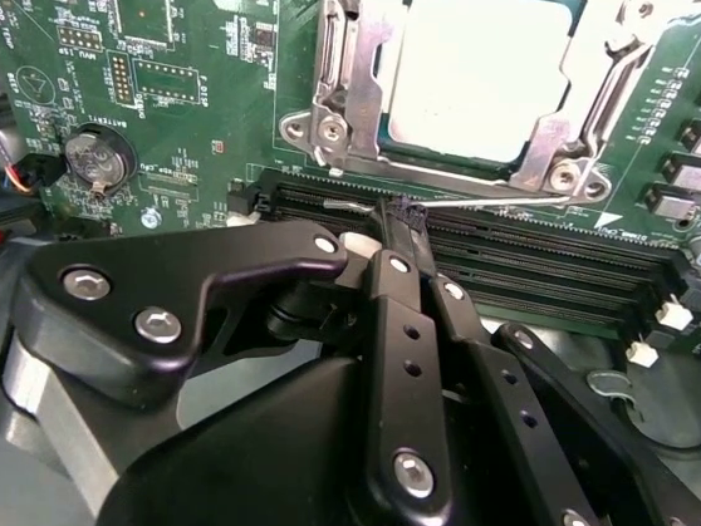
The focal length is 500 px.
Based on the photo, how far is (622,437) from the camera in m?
0.094

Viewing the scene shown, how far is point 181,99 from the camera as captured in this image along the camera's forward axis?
154 mm

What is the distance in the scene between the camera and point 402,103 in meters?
0.136

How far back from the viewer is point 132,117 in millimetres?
160

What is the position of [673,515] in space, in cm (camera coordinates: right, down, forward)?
(5.2, 4.1, 7.8)

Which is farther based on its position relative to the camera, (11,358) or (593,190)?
(593,190)

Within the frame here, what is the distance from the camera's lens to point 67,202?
189mm

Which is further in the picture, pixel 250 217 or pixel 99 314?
pixel 250 217

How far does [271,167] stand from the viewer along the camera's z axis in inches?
6.49

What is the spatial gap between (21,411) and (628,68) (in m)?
0.149

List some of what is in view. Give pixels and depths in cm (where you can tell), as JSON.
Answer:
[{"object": "coin battery", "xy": [93, 161], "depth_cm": 16.6}, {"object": "cpu cover", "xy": [343, 83], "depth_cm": 13.7}, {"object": "thin wire locking lever", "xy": [509, 201]}]

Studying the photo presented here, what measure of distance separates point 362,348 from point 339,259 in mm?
24

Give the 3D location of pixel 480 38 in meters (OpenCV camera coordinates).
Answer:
(0.032, -0.056, 0.122)

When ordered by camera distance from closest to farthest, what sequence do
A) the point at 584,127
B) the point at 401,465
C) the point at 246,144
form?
the point at 401,465
the point at 584,127
the point at 246,144

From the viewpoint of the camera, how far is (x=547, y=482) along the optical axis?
0.072m

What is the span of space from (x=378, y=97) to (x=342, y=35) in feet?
0.061

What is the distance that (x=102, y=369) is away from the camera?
0.069m
